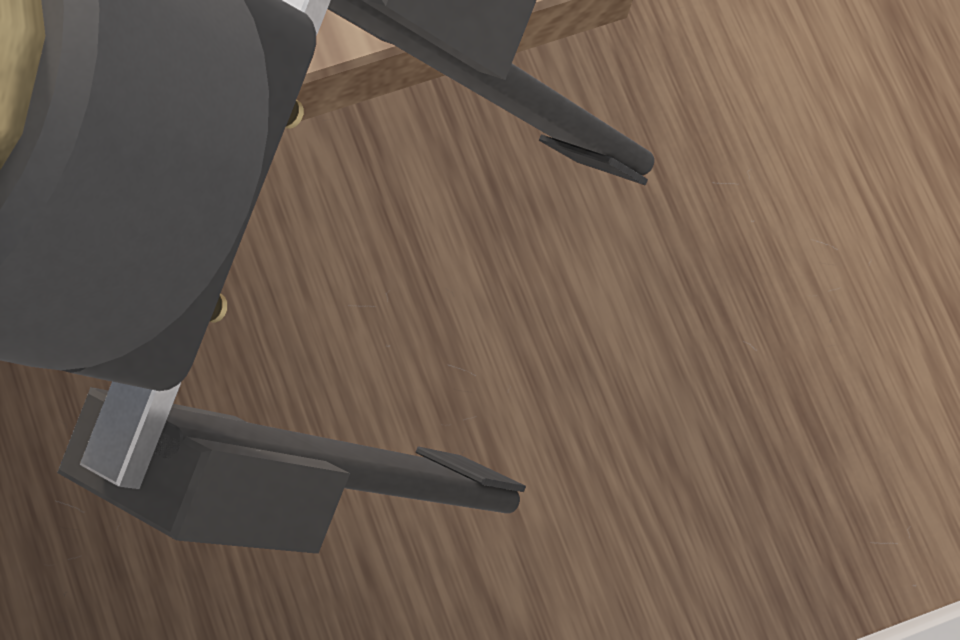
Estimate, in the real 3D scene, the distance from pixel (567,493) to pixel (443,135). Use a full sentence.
The distance of pixel (567,493) from pixel (443,135) is about 0.30 m.

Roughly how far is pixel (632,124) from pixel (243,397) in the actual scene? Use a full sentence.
Between pixel (632,124) and pixel (243,397), the distance is 0.37 m.

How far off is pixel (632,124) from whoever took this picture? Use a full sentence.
The range from the camera to pixel (632,124) is 1.31 m.

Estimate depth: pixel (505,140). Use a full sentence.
From where the picture was taken, pixel (505,140) is about 1.30 m away.

